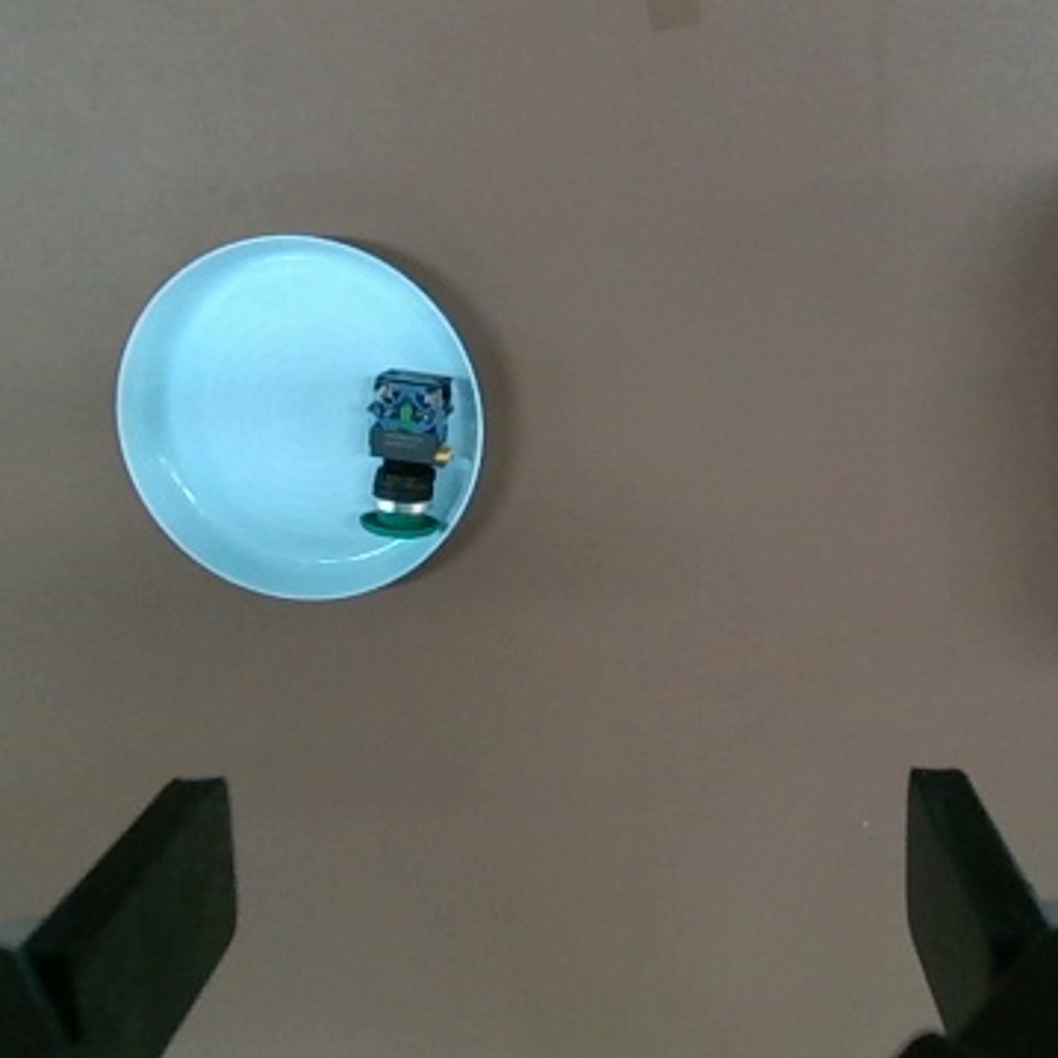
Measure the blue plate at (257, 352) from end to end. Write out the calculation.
Real size ≈ 18.4 cm
Endpoints: (119, 418), (481, 418)
Size in the image = 481 - 119 = 362 px
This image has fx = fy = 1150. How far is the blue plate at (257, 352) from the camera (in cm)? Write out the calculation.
Depth = focal length * real size / size in the image = 1150 * 18.4 / 362 = 58.5 cm
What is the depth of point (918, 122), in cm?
53.7
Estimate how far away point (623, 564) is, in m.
0.582
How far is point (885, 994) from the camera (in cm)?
61.2
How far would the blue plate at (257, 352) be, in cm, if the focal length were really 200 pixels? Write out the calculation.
Depth = focal length * real size / size in the image = 200 * 18.4 / 362 = 10.2 cm
